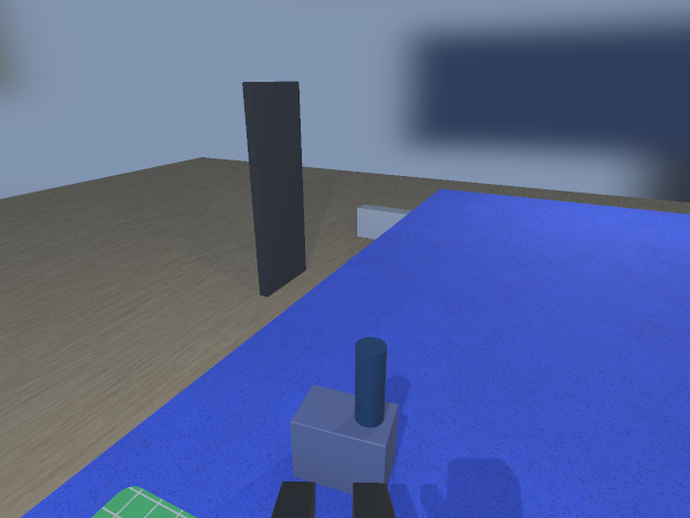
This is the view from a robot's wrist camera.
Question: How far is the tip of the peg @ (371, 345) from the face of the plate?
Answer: 58 millimeters

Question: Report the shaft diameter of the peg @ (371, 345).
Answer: 21 millimeters

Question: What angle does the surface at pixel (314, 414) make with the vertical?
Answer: 90 deg

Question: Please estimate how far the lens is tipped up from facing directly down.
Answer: 67 deg

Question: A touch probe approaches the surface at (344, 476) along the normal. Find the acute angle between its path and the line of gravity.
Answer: 90 deg

